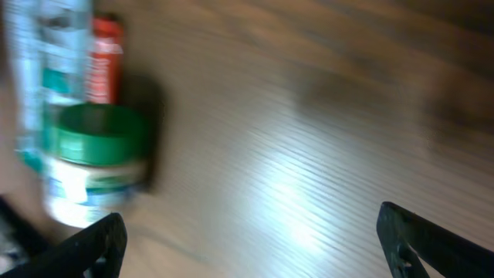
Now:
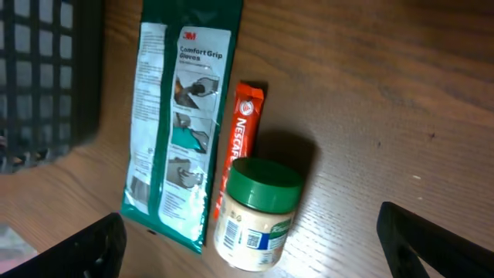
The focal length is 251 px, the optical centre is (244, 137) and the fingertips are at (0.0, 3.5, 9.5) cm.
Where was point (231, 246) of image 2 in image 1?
[56, 201]
